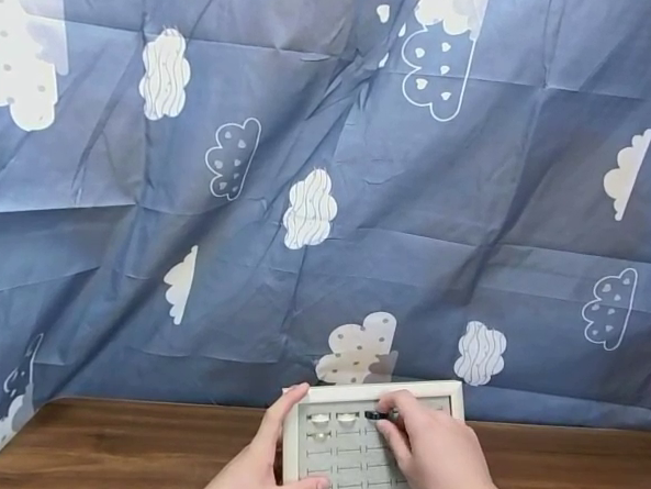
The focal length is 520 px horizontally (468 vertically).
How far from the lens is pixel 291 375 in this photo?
0.836 metres

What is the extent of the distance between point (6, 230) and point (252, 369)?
399mm

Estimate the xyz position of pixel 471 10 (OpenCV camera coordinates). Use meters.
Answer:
(0.183, -0.323, 0.637)

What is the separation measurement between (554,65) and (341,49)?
262 millimetres

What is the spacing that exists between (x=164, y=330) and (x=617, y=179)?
699mm

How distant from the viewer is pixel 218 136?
0.657 meters

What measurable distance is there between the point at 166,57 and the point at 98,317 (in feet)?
1.321

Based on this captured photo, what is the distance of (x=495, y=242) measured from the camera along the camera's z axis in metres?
0.721

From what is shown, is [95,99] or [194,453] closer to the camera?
[95,99]

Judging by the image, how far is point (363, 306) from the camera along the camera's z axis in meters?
0.771

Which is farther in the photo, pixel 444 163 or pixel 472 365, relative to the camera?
pixel 472 365

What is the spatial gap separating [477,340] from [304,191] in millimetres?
365

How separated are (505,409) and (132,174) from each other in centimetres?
68.8

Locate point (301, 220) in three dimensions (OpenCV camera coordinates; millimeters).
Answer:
(-33, -37, 732)

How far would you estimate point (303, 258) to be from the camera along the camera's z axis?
2.438ft

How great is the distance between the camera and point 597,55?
0.608m

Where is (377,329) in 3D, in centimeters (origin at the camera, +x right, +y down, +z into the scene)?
(7.9, 14.2, 78.2)

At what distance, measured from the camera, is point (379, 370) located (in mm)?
825

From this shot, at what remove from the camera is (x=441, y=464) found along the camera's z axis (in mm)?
457

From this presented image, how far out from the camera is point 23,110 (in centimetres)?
62.4

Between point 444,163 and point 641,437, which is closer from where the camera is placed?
point 444,163
